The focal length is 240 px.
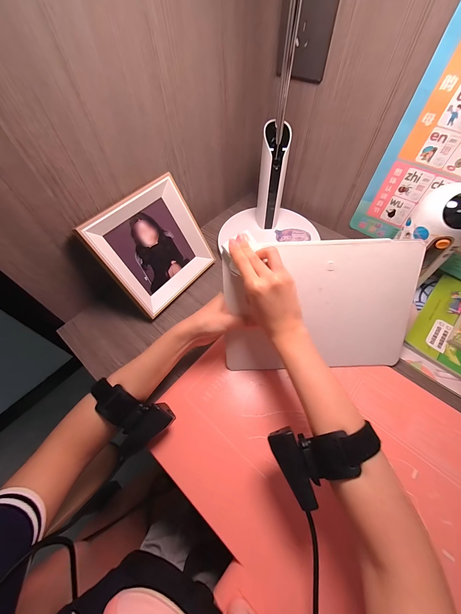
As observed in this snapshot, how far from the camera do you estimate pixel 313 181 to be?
0.510 metres

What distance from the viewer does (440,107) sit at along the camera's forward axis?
0.325 meters

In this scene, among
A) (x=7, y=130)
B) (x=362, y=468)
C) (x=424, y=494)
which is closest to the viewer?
(x=362, y=468)

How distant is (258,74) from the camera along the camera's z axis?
445 mm

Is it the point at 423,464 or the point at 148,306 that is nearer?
the point at 423,464

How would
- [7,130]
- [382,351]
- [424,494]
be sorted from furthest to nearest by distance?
[382,351]
[424,494]
[7,130]

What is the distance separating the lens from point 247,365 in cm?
37.2

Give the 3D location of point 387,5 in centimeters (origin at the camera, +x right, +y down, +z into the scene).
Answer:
(19.8, -38.1, 30.2)

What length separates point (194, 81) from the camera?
0.376m

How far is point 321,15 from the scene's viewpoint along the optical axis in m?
0.342

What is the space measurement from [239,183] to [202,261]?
24.6 cm

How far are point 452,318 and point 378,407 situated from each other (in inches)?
8.46

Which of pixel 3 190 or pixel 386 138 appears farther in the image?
pixel 386 138

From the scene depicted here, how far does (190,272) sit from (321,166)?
338 millimetres

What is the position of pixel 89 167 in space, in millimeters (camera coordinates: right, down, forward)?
(-195, -192, 330)

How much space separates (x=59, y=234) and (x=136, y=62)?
0.244 metres

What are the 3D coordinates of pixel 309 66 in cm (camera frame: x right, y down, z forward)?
(12.7, -38.6, 38.5)

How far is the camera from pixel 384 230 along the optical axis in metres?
0.472

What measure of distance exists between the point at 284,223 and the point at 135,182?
1.035 ft

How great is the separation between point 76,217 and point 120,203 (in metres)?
0.065

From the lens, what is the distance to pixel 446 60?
297 millimetres

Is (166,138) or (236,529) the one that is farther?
(166,138)

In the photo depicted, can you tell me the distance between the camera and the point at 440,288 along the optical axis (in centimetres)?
44.0
